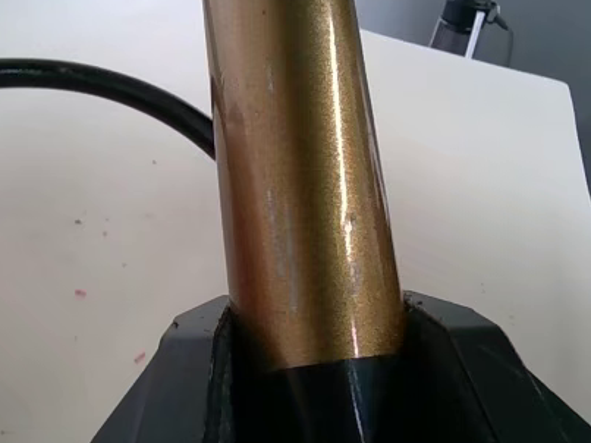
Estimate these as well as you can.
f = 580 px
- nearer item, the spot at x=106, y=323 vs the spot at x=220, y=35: spot at x=220, y=35
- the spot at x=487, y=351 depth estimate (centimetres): 7.2
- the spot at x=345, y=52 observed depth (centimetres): 9.5
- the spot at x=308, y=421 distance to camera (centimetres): 7.6
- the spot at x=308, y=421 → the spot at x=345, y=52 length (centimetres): 5.7
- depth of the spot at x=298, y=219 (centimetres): 8.4
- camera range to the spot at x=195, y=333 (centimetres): 7.9
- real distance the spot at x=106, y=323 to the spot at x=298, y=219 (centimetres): 14.5
